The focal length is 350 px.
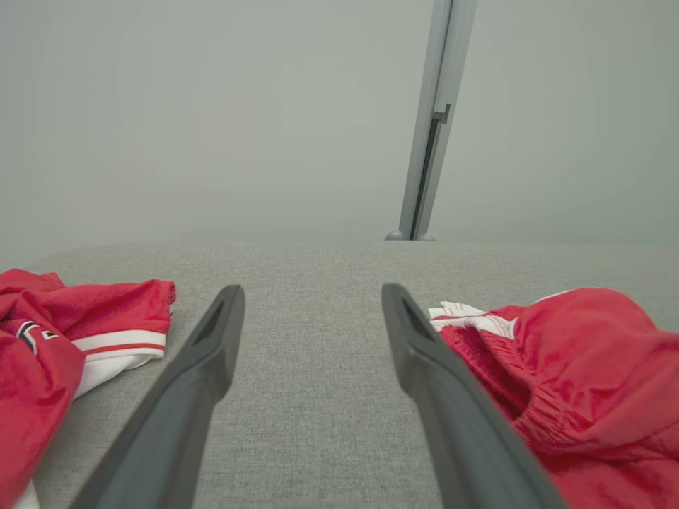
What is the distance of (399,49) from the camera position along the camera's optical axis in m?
0.615

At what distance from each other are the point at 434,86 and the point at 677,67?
17.55 inches

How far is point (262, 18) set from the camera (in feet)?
1.891

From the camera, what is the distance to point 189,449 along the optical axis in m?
0.061

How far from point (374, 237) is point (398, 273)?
42.0 cm

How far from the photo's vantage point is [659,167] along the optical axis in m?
0.731

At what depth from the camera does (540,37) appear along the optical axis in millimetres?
608

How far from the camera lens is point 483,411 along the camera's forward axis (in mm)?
65

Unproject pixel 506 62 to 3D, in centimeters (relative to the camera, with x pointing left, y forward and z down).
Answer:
(-29.1, 62.4, -33.5)

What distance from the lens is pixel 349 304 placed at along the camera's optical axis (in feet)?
1.020

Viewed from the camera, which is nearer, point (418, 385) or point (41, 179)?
point (418, 385)

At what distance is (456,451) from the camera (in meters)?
0.060

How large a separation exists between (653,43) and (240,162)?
2.549 ft

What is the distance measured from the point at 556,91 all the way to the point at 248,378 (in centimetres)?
72.9

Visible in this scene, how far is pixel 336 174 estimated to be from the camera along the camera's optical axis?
71.2cm

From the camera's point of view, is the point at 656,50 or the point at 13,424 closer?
the point at 13,424

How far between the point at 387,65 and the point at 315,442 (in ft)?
2.052

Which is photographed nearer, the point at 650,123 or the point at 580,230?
the point at 650,123

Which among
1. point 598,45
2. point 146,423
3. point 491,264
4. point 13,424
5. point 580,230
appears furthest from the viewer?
point 580,230

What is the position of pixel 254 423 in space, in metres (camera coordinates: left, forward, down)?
(0.051, 0.202, 0.102)

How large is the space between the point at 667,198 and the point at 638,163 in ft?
0.413

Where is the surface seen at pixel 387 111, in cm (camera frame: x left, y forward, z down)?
(-8.9, 66.2, -26.7)

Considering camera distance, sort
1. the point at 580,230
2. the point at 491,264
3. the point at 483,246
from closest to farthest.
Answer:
the point at 491,264
the point at 483,246
the point at 580,230
